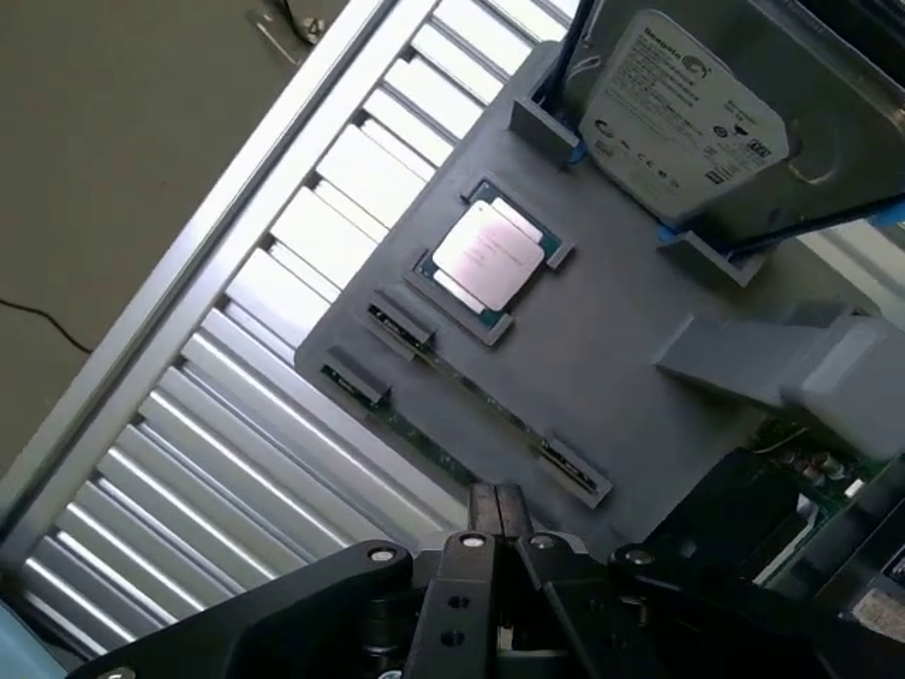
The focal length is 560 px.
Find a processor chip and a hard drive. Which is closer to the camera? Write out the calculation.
Processor chip: pixel (485, 253), depth ≈ 26.3 cm
Hard drive: pixel (733, 113), depth ≈ 16.2 cm
Compare the depths: 16.2 < 26.3
Closer to the camera: hard drive
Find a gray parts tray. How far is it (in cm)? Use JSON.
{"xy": [560, 374], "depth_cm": 27.9}
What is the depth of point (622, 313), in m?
0.275
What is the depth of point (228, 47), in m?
1.188
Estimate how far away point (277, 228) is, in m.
0.288
